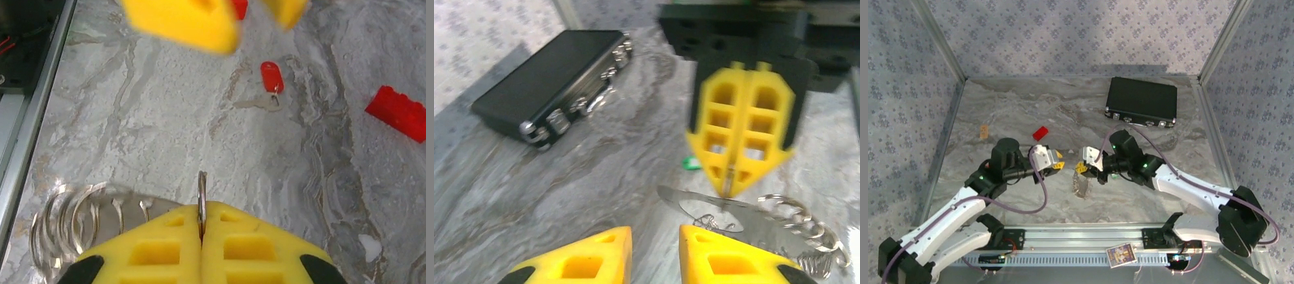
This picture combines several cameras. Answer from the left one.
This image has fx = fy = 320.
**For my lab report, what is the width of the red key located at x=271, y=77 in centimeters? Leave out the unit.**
2.5

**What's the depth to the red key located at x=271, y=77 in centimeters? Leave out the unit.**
36.7

